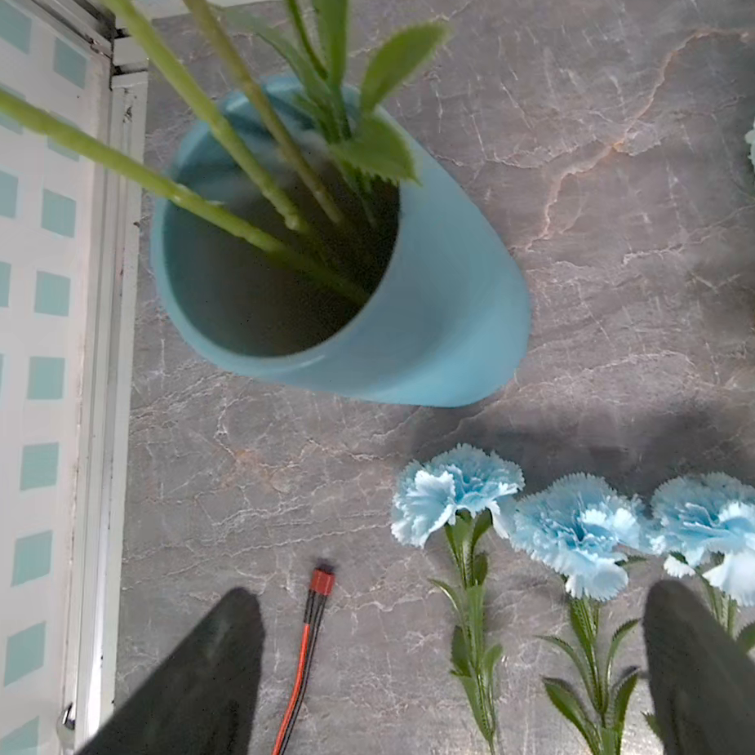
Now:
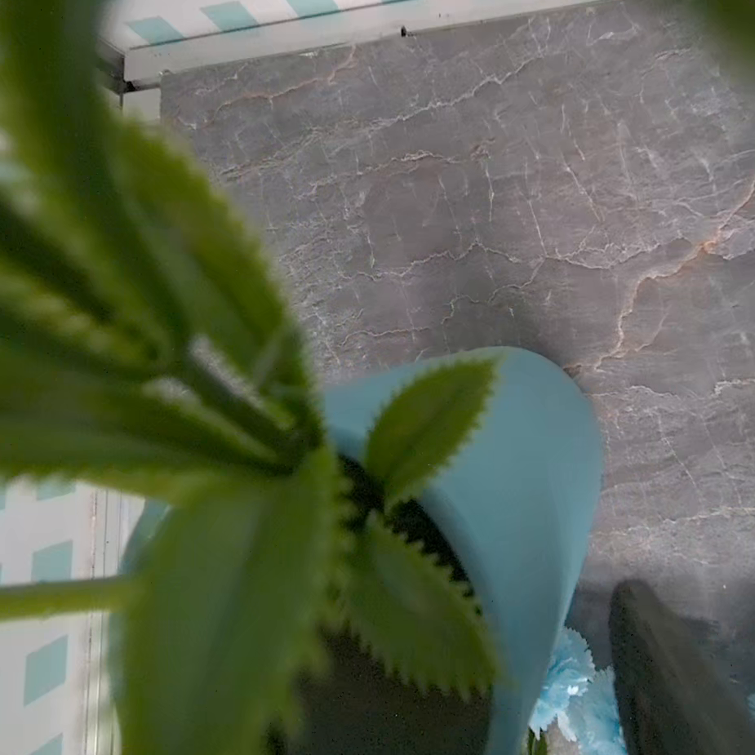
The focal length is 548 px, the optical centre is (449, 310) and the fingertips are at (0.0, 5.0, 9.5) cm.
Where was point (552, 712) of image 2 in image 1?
[484, 501]
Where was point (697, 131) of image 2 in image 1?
[607, 54]
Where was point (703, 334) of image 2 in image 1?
[613, 216]
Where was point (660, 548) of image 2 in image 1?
[580, 393]
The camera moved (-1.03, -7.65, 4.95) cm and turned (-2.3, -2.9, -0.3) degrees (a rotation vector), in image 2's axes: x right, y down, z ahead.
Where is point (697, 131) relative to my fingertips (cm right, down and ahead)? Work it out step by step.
Same point in image 1: (607, 54)
Lens distortion: small, but non-square pixels can throw off triangulation
Depth: about 28.2 cm
Right of the camera: about 12.7 cm
Down from the camera: about -8.6 cm
From the fingertips = (right, down, depth) - fingertips = (12.7, -8.6, 28.2) - (0.0, 5.0, 9.5) = (12.7, -13.6, 18.7) cm
If I closed now, would that point be between the fingertips? no
